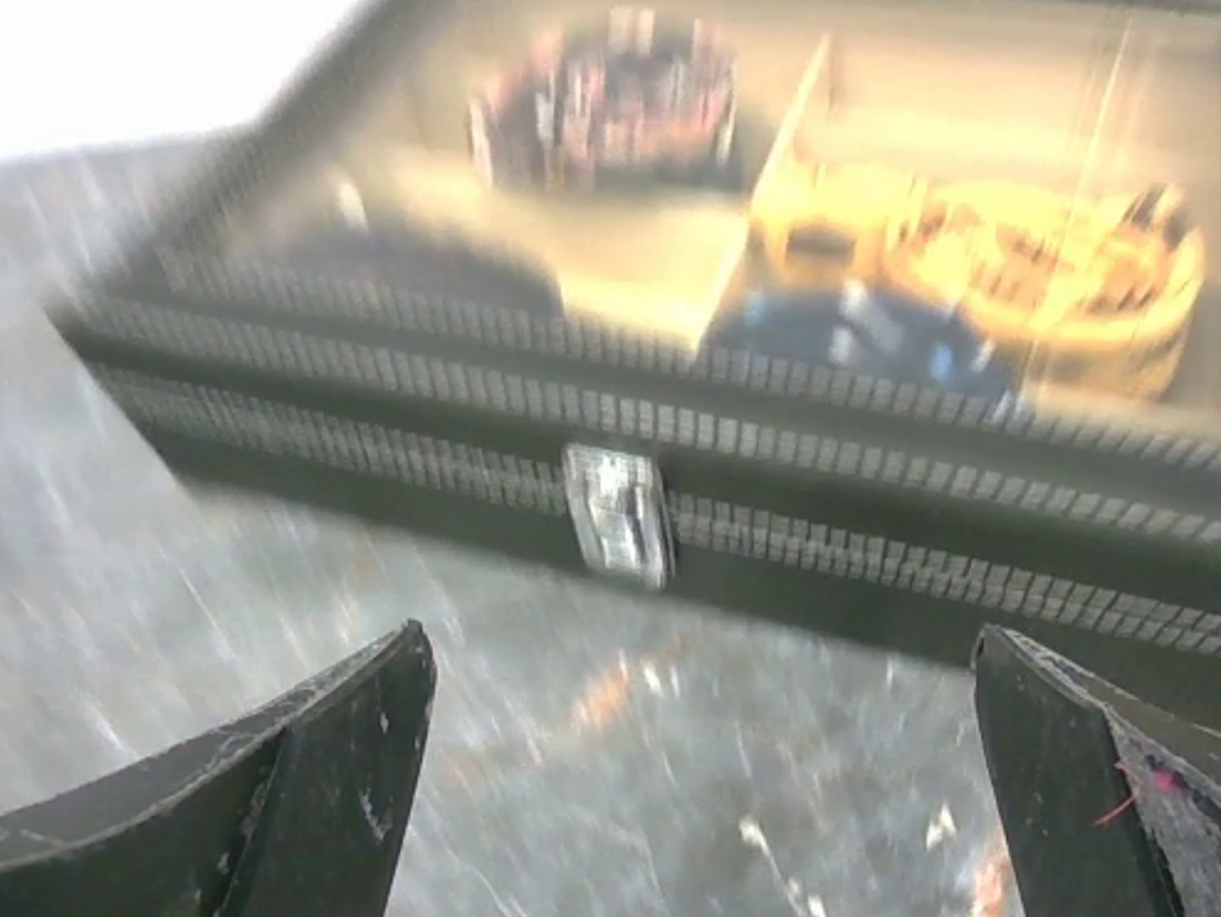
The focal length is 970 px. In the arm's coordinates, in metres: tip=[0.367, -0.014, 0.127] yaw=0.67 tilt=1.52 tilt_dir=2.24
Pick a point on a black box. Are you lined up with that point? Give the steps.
Black box: at (935, 273)
Going straight down, the gripper lands at: (731, 886)
Offset right in the image ≈ 0.061 m
Offset up in the image ≈ 0.138 m
Image right, in the arm's axes = (cos(yaw), sin(yaw)) = (cos(0.67), sin(0.67)) = (0.784, 0.621)
Image up, in the arm's axes = (-sin(yaw), cos(yaw)) = (-0.621, 0.784)
Move = offset right × image right + offset up × image up = 0.061 × (0.784, 0.621) + 0.138 × (-0.621, 0.784) = (-0.038, 0.146) m
New position = tip + move = (0.367, -0.014) + (-0.038, 0.146) = (0.329, 0.132) m
Distance to move = √((-0.038)² + 0.146²) = 0.151 m
Lined up (within 0.02 m)? 0.151 ≥ 0.02, so no
